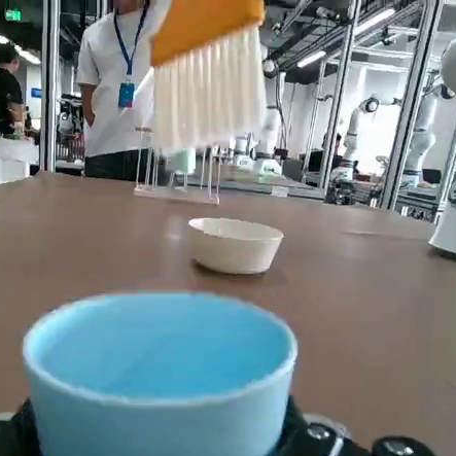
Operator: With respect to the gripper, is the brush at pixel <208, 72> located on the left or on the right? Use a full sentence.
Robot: Relative to the end effector, the brush at pixel <208, 72> falls on the right.
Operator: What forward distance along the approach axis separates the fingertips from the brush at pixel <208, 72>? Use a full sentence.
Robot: Along where the gripper points, the separation between its tips and the brush at pixel <208, 72> is 0.21 metres.
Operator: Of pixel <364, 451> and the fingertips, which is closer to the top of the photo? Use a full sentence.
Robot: The fingertips are closer to the top edge than pixel <364, 451>.
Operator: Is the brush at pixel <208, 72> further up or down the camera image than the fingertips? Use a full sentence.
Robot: In the camera image, the brush at pixel <208, 72> appears further up.
